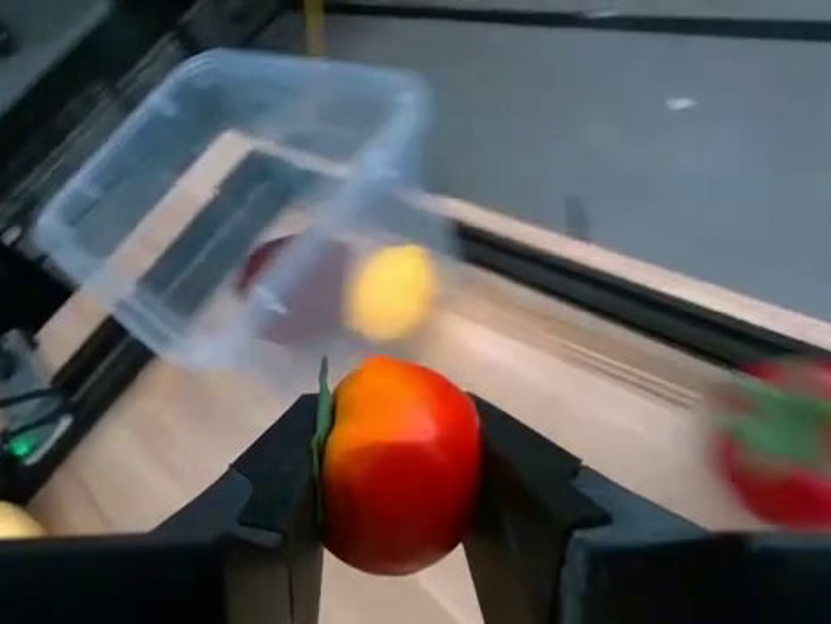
**How wide is the red tomato at x=403, y=444, so I know how far to open the claw?**
0.9in

**What is the longest measurement of the red tomato at x=403, y=444?
[A] 3.1in [B] 1.3in [C] 2.0in**
B

